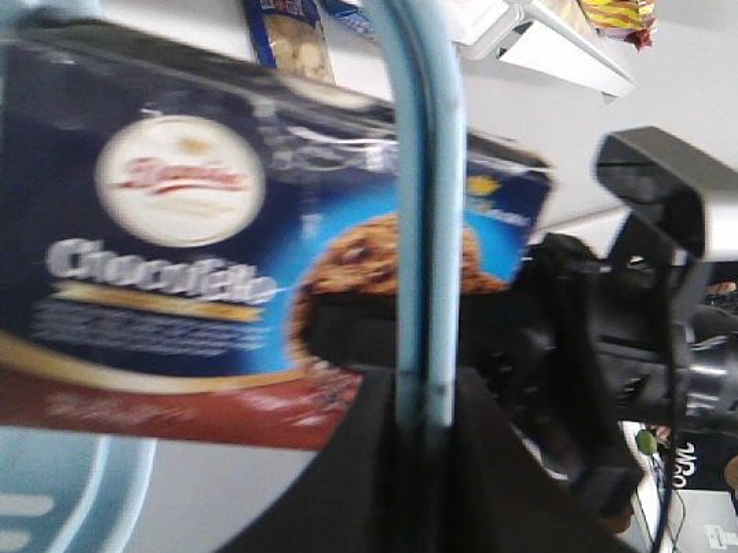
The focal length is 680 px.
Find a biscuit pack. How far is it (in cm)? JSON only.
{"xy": [190, 191], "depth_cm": 17.3}
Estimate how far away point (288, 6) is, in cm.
72.6
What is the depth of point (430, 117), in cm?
9.8
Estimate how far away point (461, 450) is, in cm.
9.9
